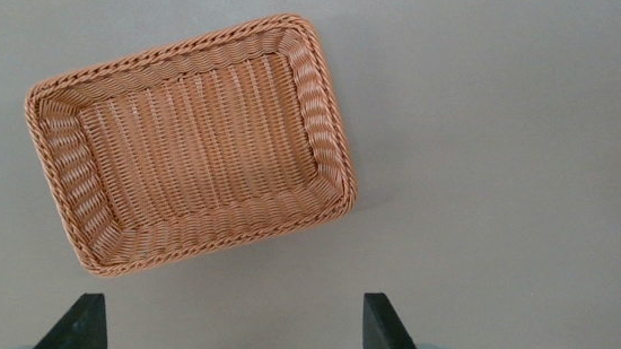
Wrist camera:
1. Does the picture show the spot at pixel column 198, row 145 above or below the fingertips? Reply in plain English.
The spot at pixel column 198, row 145 appears above the fingertips in the picture.
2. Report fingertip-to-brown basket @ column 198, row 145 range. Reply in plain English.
Measured at the fingertips, my distance to the brown basket is 39.9 cm.
